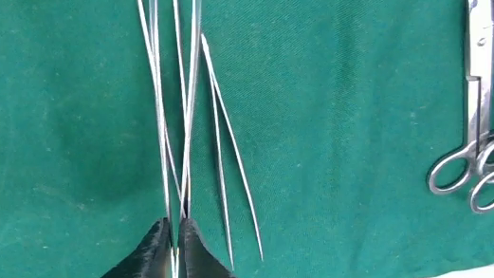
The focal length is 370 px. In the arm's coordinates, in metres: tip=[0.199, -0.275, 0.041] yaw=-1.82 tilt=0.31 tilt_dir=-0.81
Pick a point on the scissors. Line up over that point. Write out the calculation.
Scissors: pixel (478, 147)
Where the gripper would land: (168, 185)
Offset right in the picture ≈ 0.162 m
Offset up in the picture ≈ 0.006 m
Picture right, in the arm's axes = (cos(yaw), sin(yaw)) = (cos(-1.82), sin(-1.82)) = (-0.247, -0.969)
Picture up, in the arm's axes = (-sin(yaw), cos(yaw)) = (0.969, -0.247)
Move = offset right × picture right + offset up × picture up = 0.162 × (-0.247, -0.969) + 0.006 × (0.969, -0.247) = (-0.034, -0.158) m
Goal = tip + move = (0.199, -0.275) + (-0.034, -0.158) = (0.165, -0.433) m
Distance to move = √((-0.034)² + (-0.158)²) = 0.162 m
Lined up before moving (within 0.02 m)? 0.162 ≥ 0.02, so no
